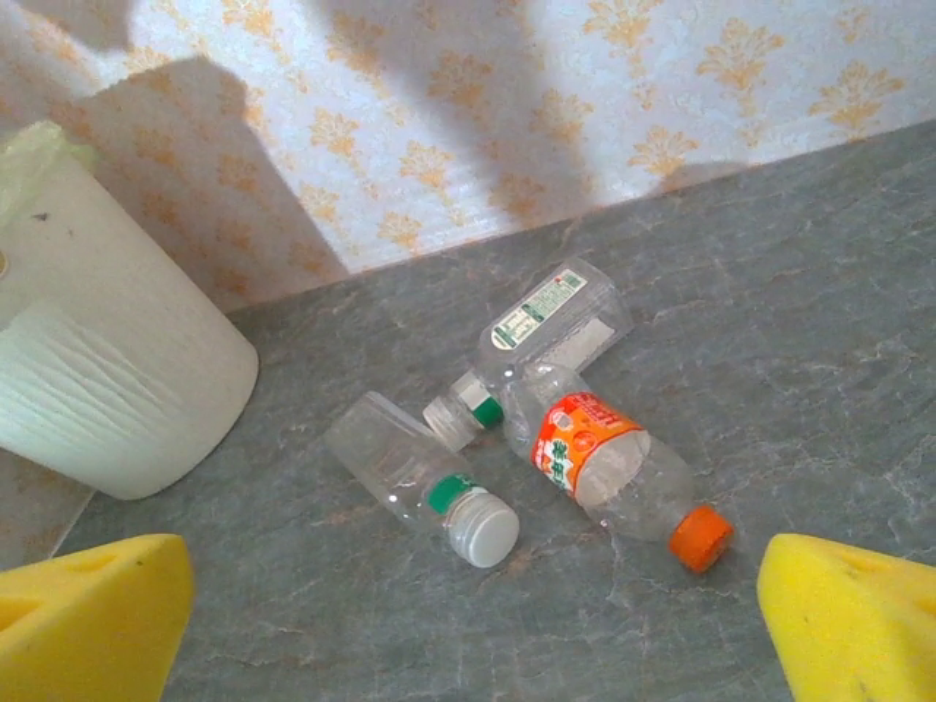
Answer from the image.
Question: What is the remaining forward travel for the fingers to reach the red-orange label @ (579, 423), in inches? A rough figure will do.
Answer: The red-orange label @ (579, 423): 8 inches.

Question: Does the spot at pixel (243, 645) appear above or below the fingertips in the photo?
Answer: The spot at pixel (243, 645) appears below the fingertips in the photo.

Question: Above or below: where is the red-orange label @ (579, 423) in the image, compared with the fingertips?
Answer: The red-orange label @ (579, 423) appears above the fingertips in the image.

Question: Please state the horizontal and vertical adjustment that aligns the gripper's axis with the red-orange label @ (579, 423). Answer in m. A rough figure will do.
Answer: Move the gripper 0.06 meters to the right and 0.11 meters down.

